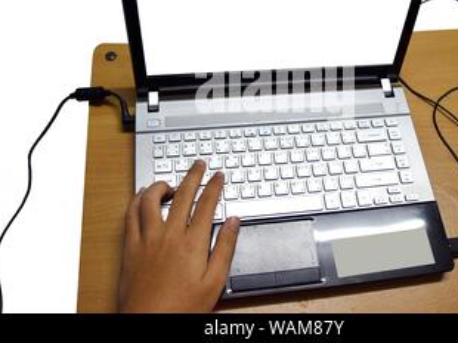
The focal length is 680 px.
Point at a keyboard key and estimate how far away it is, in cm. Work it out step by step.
Location: (274, 206)
Endpoints: (226, 210), (322, 203)
Size in pixels = √((322 - 226)² + (210 - 203)²) = 96 px
Actual size ≈ 10.2 cm
Distance from the camera = focal length · actual size / size in pixels = 680 · 10.2 / 96 = 72.2 cm
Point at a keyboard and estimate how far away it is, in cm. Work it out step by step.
Location: (293, 167)
Endpoints: (154, 164), (411, 167)
Size in pixels = √((411 - 154)² + (167 - 164)²) = 257 px
Actual size ≈ 28.2 cm
Distance from the camera = focal length · actual size / size in pixels = 680 · 28.2 / 257 = 74.6 cm
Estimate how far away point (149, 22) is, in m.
0.696
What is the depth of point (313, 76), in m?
0.776
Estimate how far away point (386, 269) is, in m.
0.701
